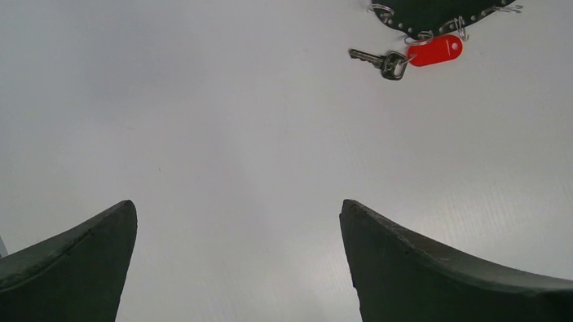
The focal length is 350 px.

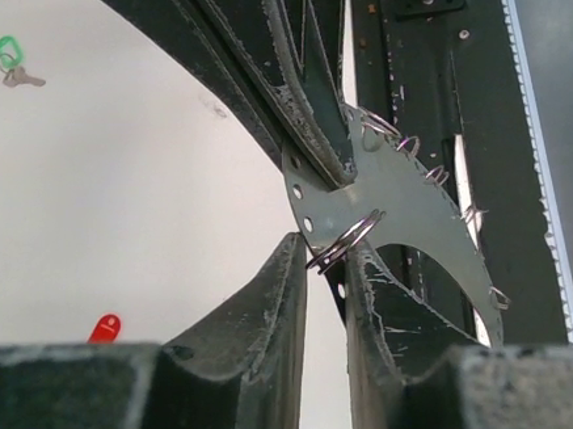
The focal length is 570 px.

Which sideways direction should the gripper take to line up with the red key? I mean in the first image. right
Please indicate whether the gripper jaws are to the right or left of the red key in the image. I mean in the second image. right
